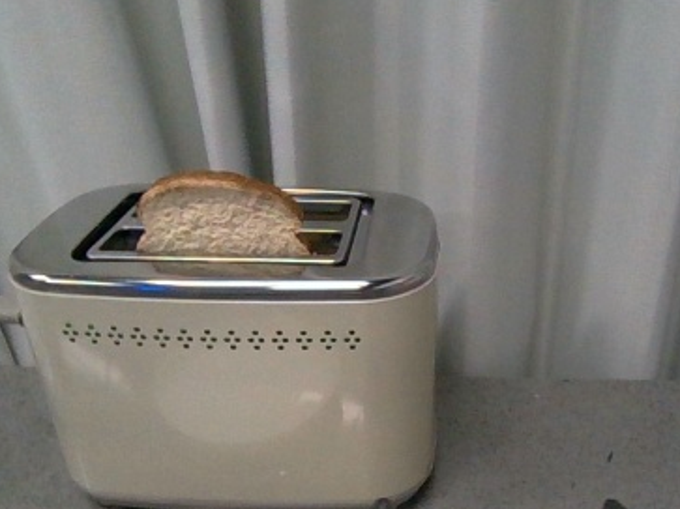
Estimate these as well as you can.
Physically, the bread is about nine centimetres in length.
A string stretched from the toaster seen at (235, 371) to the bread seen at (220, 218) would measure nine centimetres.
